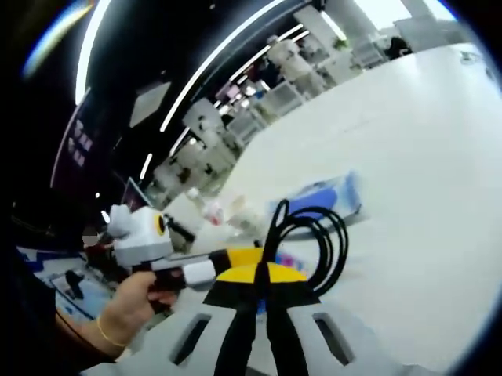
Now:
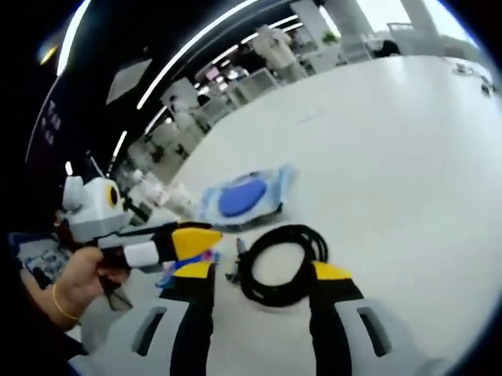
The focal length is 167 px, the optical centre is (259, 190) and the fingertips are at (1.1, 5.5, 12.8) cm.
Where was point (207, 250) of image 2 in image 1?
[288, 259]
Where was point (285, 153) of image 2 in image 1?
[338, 162]
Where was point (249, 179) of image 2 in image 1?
[315, 189]
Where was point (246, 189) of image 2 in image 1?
[317, 197]
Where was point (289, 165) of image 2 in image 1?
[354, 172]
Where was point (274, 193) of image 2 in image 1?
[348, 197]
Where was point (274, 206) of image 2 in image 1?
[351, 209]
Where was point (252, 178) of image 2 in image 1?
[318, 187]
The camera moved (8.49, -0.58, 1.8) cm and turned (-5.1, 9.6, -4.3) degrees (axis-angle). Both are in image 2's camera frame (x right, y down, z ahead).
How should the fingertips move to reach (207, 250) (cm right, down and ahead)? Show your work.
Same point in image 1: (288, 259)
Lens distortion: too large to triangulate
Depth by eye ≈ 26.4 cm
Right of the camera ≈ -8.9 cm
Down from the camera ≈ 10.4 cm
From the fingertips = (right, down, depth) - fingertips = (-8.9, 10.4, 26.4) - (1.1, 5.5, 12.8) = (-10.0, 4.9, 13.6) cm
Is that point where the fingertips would close? no
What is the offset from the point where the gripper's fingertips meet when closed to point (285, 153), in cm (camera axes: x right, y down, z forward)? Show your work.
Same point in image 1: (338, 162)
Lens distortion: too large to triangulate
Depth by eye ≈ 34.7 cm
Right of the camera ≈ 5.6 cm
Down from the camera ≈ -8.1 cm
From the fingertips = (right, down, depth) - fingertips = (5.6, -8.1, 34.7) - (1.1, 5.5, 12.8) = (4.5, -13.6, 21.9) cm
Is that point where the fingertips would close? no
